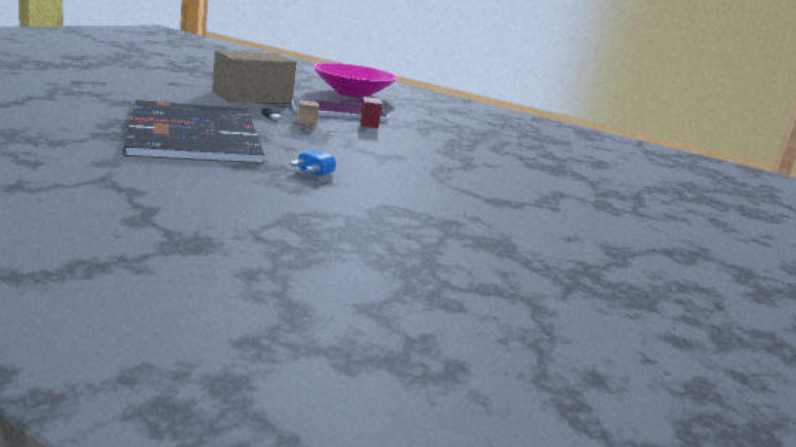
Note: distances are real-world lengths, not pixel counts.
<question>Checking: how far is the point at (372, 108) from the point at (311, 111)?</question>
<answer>91mm</answer>
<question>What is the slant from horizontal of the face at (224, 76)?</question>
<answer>90 degrees</answer>
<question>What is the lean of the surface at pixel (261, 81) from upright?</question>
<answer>0 degrees</answer>
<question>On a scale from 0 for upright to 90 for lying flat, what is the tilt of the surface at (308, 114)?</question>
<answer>0 degrees</answer>
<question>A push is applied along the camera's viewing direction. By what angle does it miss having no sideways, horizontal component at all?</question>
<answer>69 degrees</answer>
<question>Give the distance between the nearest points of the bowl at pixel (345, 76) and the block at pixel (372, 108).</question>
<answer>122mm</answer>
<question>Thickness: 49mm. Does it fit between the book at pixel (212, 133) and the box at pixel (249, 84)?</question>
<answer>Yep</answer>
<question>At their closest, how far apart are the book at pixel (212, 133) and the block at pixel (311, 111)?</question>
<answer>67mm</answer>
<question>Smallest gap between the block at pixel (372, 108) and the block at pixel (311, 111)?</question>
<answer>65mm</answer>
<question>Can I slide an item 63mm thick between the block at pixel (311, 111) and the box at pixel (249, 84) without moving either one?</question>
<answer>Yep</answer>
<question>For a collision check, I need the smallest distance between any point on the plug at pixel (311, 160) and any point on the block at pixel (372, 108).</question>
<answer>223mm</answer>
